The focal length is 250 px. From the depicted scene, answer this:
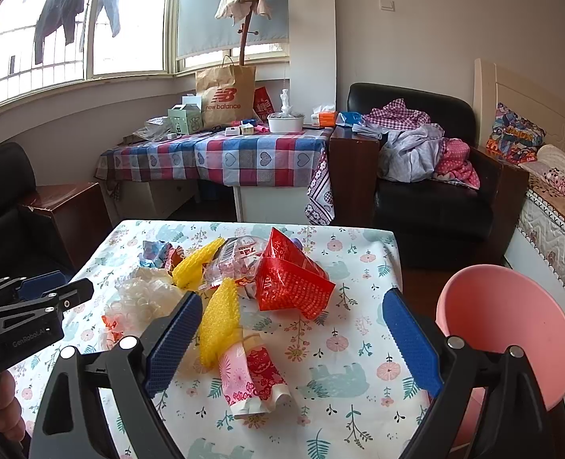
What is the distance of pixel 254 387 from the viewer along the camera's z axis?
15.3 cm

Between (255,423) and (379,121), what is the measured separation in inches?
51.17

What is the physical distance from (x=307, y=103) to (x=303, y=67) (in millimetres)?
227

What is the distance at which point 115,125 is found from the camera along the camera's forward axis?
1178 mm

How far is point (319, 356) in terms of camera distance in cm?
21.6

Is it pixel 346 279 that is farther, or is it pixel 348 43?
pixel 348 43

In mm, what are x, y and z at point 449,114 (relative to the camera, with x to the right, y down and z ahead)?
(937, -646, 1031)

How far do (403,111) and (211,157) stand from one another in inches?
39.25

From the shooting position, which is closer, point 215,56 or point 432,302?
point 432,302

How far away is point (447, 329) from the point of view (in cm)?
17.4

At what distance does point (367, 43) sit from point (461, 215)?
3.745ft

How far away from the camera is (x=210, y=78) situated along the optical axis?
1143 millimetres

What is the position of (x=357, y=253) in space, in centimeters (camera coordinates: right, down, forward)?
(11.1, 3.7, 35.1)

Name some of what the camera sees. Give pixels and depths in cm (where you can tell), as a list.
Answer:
- bed (562,209)
- yellow foam net (218,328)
- black armchair (431,201): 81.4 cm
- pink bin (506,320)
- pink paper packet (252,372)
- red bag (292,280): 24.3 cm

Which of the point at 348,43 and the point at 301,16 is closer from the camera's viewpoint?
the point at 301,16

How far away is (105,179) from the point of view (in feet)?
3.80

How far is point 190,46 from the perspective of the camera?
1.39 m

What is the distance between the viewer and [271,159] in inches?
36.67
